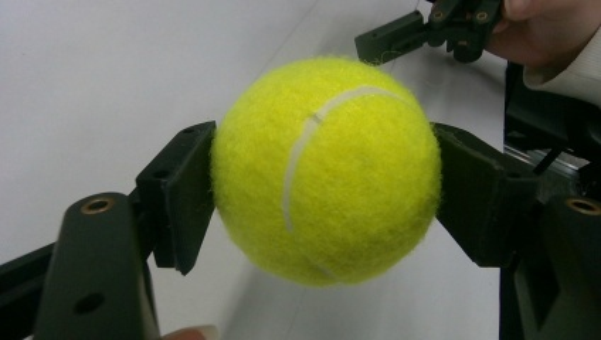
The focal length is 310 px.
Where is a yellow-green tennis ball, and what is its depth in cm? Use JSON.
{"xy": [326, 157], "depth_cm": 7.7}
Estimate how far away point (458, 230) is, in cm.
9.2
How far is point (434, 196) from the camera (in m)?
0.090
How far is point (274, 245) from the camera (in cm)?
8.5
